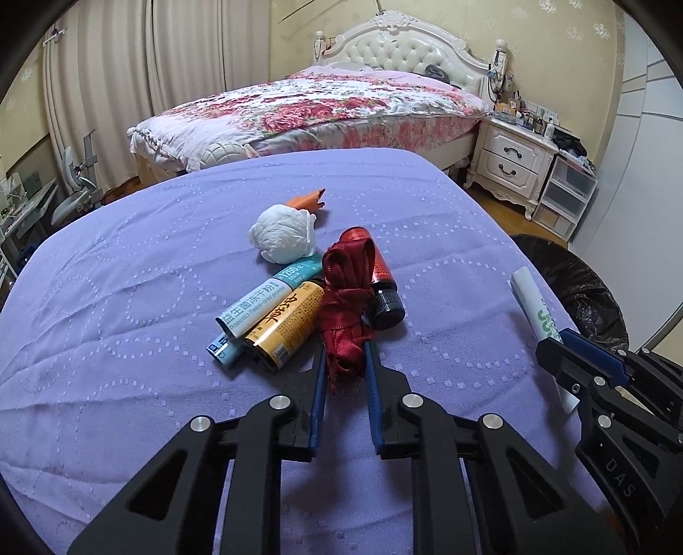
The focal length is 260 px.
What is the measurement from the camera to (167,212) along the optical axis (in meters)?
0.240

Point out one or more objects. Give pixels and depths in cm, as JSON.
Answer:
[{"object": "purple quilted bedspread", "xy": [127, 325], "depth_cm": 14.2}, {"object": "knotted dark-red ribbon", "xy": [345, 307], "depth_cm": 12.3}]

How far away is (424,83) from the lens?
1.234 m

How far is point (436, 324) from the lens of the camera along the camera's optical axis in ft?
0.494

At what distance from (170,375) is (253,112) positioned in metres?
0.653

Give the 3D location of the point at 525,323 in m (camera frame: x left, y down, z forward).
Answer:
(-0.124, 0.025, 0.148)

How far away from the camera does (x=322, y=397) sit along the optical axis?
0.086 metres

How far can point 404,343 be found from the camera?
14.3 cm

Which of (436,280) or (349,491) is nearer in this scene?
(349,491)

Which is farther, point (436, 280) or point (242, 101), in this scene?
point (242, 101)

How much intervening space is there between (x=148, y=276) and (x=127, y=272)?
3.3 cm

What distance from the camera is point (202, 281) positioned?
0.564 feet

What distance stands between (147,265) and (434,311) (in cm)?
23.5

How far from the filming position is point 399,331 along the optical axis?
14.8 centimetres

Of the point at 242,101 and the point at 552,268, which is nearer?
the point at 552,268

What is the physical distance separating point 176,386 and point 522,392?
199mm

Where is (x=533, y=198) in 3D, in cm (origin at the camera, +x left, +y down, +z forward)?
(-121.8, -57.1, 130.3)

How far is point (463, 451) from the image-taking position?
6.2 cm
